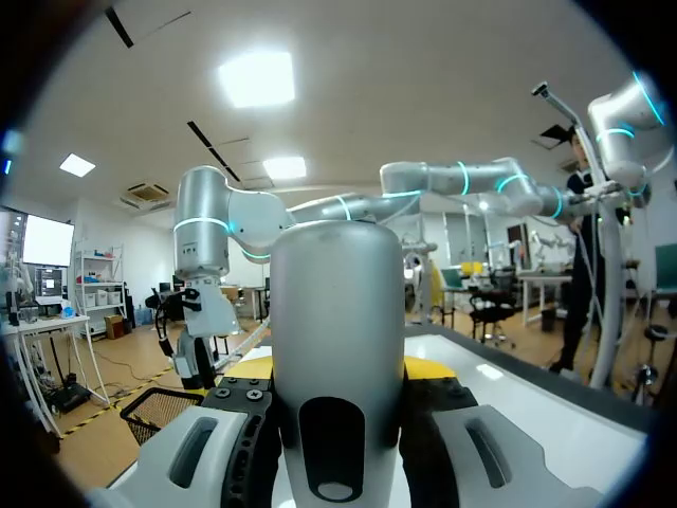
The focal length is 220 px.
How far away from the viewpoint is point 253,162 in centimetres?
284.4

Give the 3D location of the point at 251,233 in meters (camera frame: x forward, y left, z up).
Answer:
(0.355, 0.156, 0.048)

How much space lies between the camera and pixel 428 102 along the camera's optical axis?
69.56 inches

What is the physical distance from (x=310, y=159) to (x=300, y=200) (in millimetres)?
1534

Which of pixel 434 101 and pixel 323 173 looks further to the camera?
pixel 323 173

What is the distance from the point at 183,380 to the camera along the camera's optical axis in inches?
8.69

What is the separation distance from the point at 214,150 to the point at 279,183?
1536mm

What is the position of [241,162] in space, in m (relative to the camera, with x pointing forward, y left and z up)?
(2.778, 1.474, 1.441)

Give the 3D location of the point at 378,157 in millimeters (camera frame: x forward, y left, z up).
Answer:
(3061, -515, 1563)

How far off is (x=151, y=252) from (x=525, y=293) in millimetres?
7383

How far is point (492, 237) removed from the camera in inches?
173.94

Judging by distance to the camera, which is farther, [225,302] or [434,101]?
[434,101]

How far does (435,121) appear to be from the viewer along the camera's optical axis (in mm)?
2091

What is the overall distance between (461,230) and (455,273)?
116.62 inches

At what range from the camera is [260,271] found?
498.6cm

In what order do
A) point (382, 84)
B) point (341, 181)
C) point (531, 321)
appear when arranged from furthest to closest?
point (341, 181) > point (531, 321) > point (382, 84)

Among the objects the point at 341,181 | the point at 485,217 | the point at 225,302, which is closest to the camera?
the point at 225,302

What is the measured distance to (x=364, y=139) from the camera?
2567 mm

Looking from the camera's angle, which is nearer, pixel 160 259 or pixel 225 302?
pixel 225 302

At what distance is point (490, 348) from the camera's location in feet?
1.509

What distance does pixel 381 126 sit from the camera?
2.281 metres

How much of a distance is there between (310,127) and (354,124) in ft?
1.686

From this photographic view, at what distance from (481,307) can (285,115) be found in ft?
9.815
